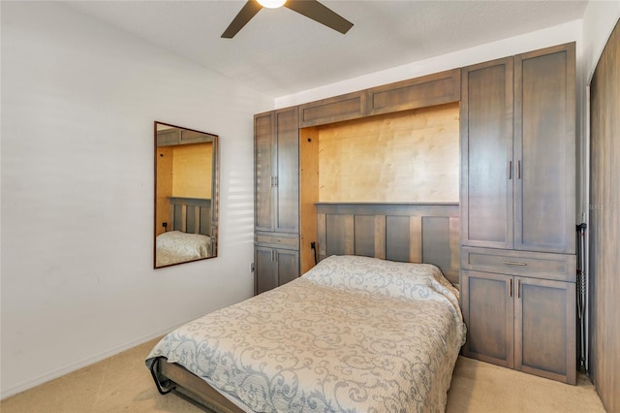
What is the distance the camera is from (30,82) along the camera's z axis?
6.57ft

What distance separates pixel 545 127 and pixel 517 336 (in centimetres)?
149

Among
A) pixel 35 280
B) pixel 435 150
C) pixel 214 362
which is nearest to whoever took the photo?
pixel 214 362

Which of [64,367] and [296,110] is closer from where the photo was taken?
[64,367]

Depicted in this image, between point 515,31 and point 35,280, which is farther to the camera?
point 515,31

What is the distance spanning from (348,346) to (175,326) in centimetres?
204

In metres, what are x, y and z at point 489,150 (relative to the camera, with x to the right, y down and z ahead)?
(1.34, -0.42, 2.28)

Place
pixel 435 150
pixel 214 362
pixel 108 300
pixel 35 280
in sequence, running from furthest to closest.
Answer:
1. pixel 435 150
2. pixel 108 300
3. pixel 35 280
4. pixel 214 362

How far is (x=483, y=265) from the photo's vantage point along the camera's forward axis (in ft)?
7.58

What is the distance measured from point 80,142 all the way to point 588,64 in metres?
3.69

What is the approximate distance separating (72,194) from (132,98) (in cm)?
91

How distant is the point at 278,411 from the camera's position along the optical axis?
1.36 meters

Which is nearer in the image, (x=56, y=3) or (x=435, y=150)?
(x=56, y=3)

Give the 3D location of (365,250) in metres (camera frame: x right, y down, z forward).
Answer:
(0.58, 0.46, 3.18)

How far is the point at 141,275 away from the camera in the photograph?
2.64 metres

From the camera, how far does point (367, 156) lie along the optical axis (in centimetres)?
324

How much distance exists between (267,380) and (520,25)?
119 inches

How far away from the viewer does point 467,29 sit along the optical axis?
2.42m

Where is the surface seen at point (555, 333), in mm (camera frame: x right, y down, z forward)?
(1680, 871, 2082)

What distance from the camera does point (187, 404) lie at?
184 centimetres

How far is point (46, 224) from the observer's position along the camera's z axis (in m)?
2.08

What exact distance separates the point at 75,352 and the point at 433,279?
9.07 ft

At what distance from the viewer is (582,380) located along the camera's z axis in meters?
2.08
